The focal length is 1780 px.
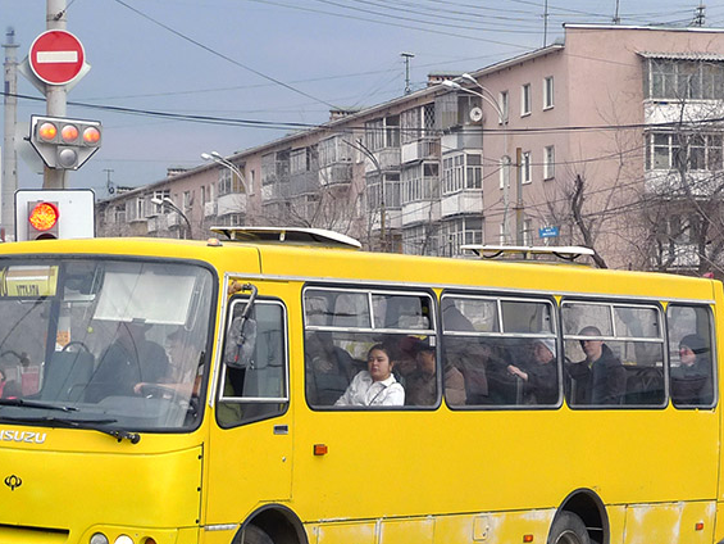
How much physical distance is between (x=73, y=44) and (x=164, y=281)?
7513 mm

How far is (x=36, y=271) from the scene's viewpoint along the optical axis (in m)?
11.2

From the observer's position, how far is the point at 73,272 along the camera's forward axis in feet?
36.4

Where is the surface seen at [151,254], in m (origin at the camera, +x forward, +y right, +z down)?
(11.02, -1.31, -0.11)

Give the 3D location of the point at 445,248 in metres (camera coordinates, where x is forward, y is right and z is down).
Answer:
(75.05, 3.51, -1.00)

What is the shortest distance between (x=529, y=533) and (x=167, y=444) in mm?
3867

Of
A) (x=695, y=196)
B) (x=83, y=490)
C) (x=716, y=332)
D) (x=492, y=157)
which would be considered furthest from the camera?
(x=492, y=157)

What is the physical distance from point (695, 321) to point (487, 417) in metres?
3.16

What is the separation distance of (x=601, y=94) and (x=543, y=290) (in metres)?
56.3

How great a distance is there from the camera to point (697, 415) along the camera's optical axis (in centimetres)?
1506

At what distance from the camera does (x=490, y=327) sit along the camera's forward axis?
516 inches

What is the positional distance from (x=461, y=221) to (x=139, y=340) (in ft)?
210

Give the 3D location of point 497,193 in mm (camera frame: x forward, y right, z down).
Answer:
(71588, 5469, -3176)

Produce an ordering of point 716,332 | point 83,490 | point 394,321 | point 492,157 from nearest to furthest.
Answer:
point 83,490 → point 394,321 → point 716,332 → point 492,157

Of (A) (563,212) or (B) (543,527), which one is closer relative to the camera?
(B) (543,527)

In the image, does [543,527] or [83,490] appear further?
[543,527]

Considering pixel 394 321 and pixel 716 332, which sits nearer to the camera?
pixel 394 321

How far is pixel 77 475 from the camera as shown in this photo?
1043cm

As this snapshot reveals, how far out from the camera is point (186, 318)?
35.4 ft

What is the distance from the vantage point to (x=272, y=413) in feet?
36.6

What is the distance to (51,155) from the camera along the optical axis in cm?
1672

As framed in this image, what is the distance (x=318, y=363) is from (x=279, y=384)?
427mm

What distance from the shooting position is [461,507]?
41.5 ft
